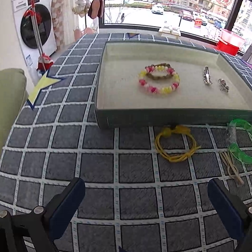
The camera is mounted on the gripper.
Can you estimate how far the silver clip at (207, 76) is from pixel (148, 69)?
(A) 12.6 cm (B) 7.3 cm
(A) 12.6 cm

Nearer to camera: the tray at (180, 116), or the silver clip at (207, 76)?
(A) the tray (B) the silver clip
(A) the tray

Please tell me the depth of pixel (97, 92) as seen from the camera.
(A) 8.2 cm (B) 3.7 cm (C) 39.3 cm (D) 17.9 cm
(D) 17.9 cm

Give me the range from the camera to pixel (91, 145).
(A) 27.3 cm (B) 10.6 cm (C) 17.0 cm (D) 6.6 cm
(C) 17.0 cm

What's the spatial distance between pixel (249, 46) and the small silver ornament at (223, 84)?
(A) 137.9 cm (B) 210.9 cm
(B) 210.9 cm

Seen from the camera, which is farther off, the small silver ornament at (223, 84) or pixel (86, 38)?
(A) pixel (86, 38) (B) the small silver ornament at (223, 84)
(A) pixel (86, 38)

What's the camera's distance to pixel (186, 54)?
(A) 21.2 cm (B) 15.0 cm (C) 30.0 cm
(C) 30.0 cm

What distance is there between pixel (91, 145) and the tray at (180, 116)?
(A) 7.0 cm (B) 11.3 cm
(B) 11.3 cm

